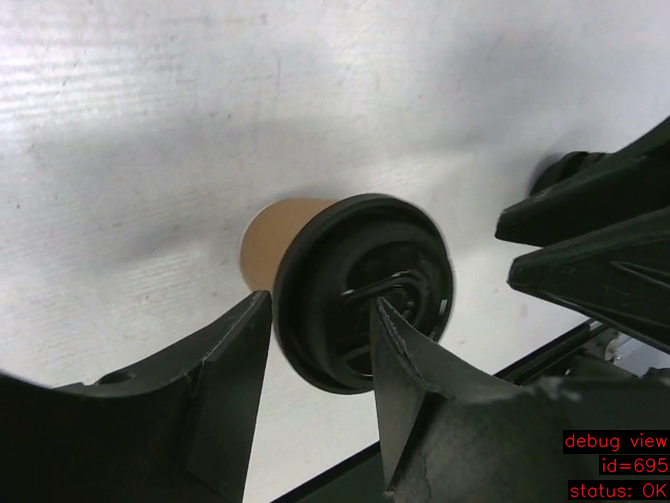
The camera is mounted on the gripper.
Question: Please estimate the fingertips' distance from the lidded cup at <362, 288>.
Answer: Looks like 21 millimetres.

